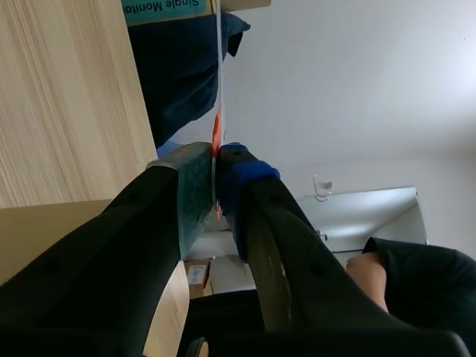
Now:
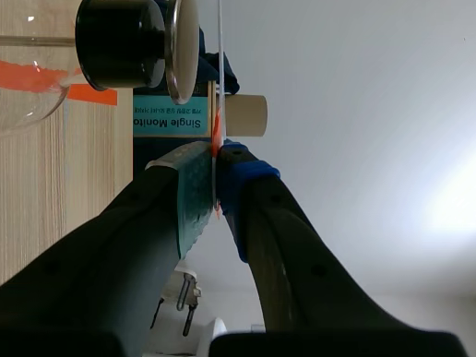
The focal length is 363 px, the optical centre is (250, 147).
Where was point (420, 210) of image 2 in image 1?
[449, 70]
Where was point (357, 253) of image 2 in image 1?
[384, 122]
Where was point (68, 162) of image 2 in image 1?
[55, 59]
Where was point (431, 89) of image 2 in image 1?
out of view
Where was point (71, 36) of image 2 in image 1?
out of view
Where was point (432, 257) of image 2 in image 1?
[461, 118]
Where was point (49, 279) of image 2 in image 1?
on the gripper
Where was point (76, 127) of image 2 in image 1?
[53, 18]
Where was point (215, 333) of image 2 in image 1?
hidden
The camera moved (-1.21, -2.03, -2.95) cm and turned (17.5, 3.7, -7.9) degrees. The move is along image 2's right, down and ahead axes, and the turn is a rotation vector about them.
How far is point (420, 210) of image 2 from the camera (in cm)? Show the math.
Same point in image 1: (449, 70)
Lens distortion: small
Without the rotation = (449, 70) rotated by (-17.5, -3.7, 7.9) degrees = (419, 208)
Shift in y = 208 - 210 = -2 px, too small to triangulate
Depth ≈ 162.6 cm
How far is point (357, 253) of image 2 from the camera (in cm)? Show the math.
Same point in image 1: (384, 122)
Lens distortion: small
Without the rotation = (384, 122) rotated by (-17.5, -3.7, 7.9) degrees = (356, 251)
Shift in y = 251 - 253 = -2 px, too small to triangulate
Depth ≈ 198.6 cm
